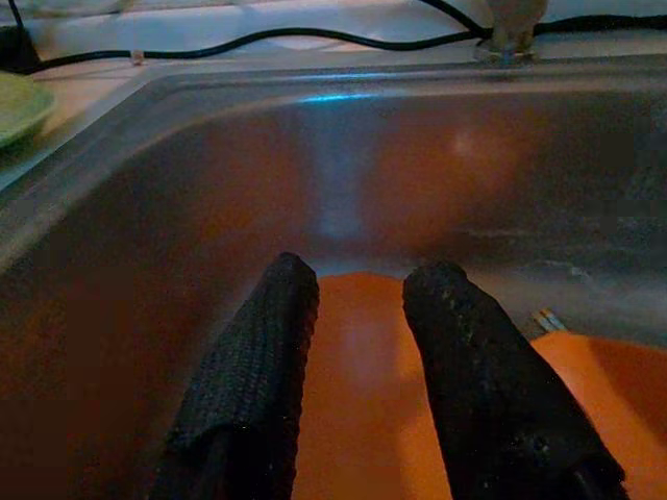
Is point [412, 69] located more distant from the camera compared to point [43, 180]? Reply YES or NO. YES
What's the camera's distance to point [203, 131]? (in centimetres) Approximately 27.5 cm
Which of these is closer to the viewer: point [19, 185] or point [270, 373]? Point [270, 373]
Relative to the camera, is point [615, 286] nearer than point [109, 163]? Reply YES or NO. NO
Distance of point [615, 286] relative to point [43, 180]? (in centimetres) Approximately 39.7 cm
